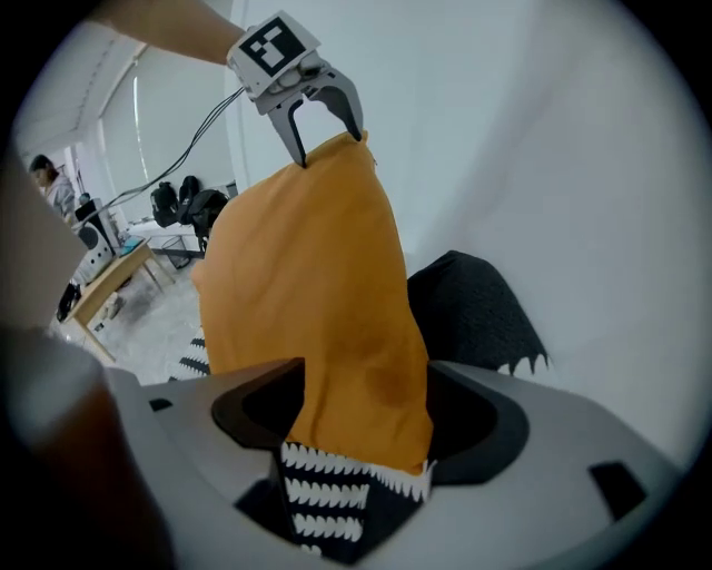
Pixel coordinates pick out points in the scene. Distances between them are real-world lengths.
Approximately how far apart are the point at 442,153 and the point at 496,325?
0.434m

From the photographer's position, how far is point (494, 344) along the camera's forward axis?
125 mm

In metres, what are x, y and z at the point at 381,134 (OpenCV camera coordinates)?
(0.085, -0.613, 0.574)

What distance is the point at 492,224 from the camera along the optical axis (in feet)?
0.663

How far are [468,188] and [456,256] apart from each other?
0.465ft

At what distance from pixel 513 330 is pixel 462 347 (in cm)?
5.3

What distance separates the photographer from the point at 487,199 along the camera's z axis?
0.210 m

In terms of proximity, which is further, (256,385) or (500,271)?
(500,271)

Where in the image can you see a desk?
(100, 290)

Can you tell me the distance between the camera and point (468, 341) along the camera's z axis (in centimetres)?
14.8

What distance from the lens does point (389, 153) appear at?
2.015 ft

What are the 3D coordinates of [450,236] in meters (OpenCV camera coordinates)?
(0.183, -0.091, 0.318)

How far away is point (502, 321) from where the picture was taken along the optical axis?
0.134m

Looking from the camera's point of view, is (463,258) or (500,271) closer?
(500,271)

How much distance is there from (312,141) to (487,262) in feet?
2.841

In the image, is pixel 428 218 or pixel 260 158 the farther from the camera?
pixel 260 158

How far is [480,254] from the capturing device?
22.6 cm

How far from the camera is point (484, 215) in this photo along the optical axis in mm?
220
